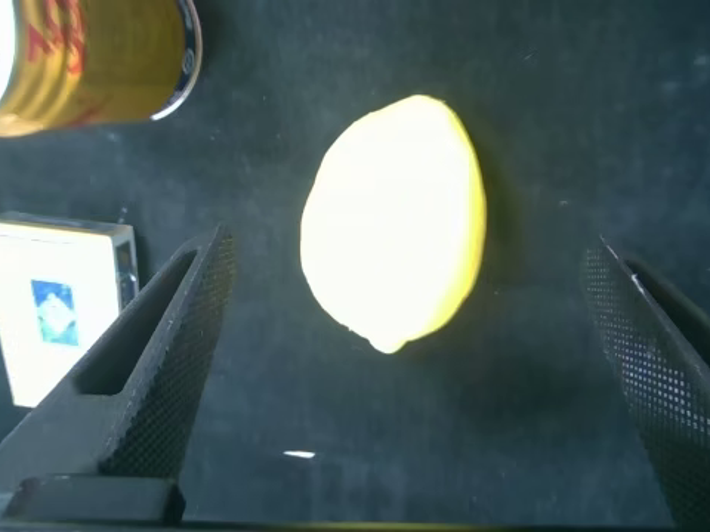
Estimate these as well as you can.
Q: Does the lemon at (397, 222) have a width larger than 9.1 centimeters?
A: no
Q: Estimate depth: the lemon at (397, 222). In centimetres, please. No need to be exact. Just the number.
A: 15
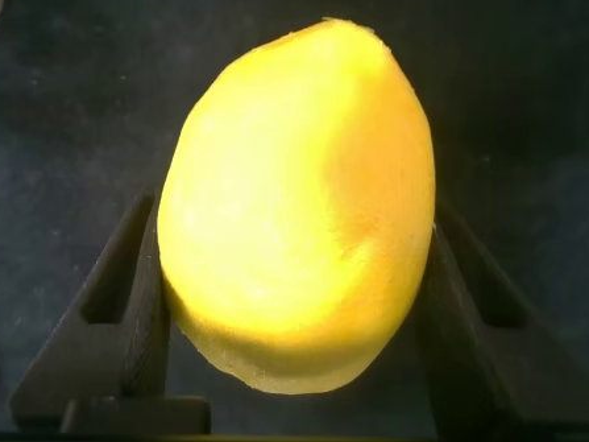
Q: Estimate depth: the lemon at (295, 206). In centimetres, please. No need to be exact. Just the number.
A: 8
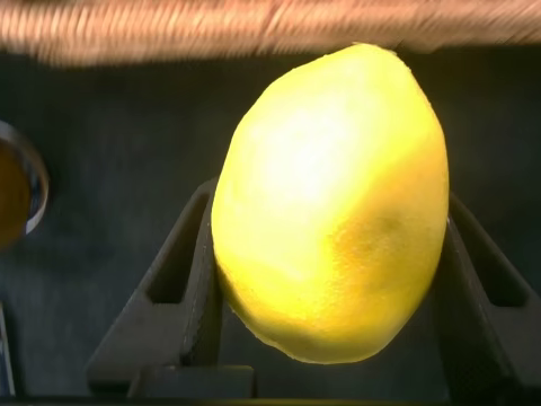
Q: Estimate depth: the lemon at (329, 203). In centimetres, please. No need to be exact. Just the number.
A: 8
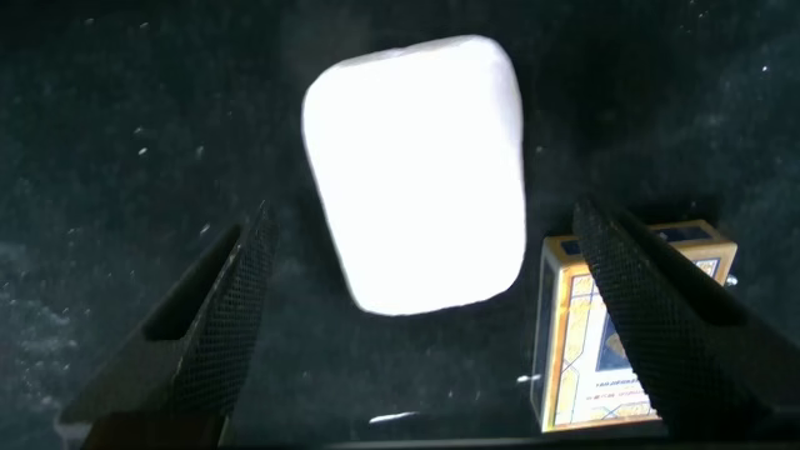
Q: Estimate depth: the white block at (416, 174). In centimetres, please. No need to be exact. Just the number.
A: 11
